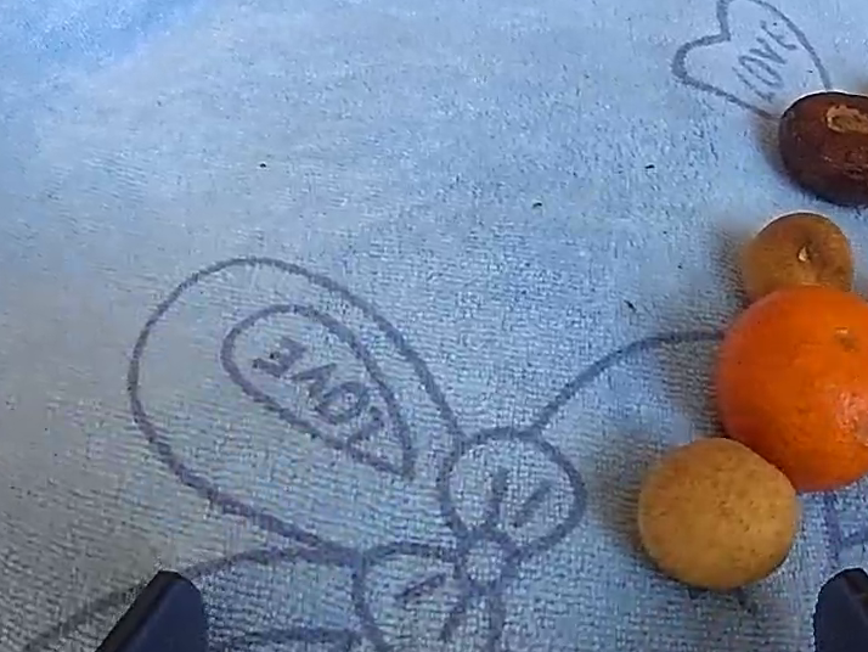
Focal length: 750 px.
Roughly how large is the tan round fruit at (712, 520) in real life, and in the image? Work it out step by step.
True span ≈ 2.5 cm
Opposite edges: (681, 583), (748, 449)
Span in the image = √((748 - 681)² + (583 - 449)²) = 150 px
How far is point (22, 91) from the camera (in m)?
0.169
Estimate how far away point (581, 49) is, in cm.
22.4
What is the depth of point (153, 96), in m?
0.194
